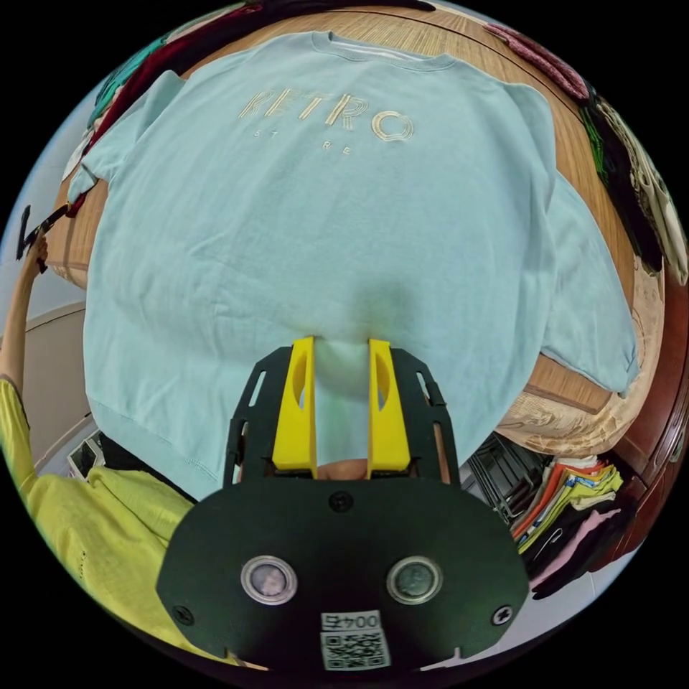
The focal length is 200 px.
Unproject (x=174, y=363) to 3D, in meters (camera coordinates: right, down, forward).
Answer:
(-0.263, 0.022, 0.240)

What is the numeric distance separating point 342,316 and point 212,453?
307 millimetres

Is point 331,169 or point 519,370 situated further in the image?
point 519,370

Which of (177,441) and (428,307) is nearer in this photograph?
(428,307)

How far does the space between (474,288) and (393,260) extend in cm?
9.2

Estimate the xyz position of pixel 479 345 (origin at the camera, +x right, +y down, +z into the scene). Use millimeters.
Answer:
(148, -4, 194)

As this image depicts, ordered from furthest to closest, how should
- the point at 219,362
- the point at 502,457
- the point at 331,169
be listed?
the point at 502,457 > the point at 219,362 > the point at 331,169

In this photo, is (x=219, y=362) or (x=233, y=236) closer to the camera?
(x=233, y=236)

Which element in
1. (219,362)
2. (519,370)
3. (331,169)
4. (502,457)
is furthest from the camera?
(502,457)

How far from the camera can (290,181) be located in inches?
6.08

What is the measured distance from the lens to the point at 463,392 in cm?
20.8

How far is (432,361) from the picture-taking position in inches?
7.99

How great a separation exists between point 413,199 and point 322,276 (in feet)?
0.39

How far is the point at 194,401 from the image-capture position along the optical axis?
0.26 meters

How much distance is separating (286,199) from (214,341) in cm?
18.1

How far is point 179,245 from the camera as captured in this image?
171mm

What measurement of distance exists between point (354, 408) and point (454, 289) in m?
0.17

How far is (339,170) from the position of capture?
151 millimetres

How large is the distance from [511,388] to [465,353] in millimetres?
80

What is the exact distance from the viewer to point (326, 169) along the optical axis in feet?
0.49

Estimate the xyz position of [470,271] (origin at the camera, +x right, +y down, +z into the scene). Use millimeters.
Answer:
(129, -80, 175)

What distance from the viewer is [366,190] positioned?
0.16 metres

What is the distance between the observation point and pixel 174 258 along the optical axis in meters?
0.17
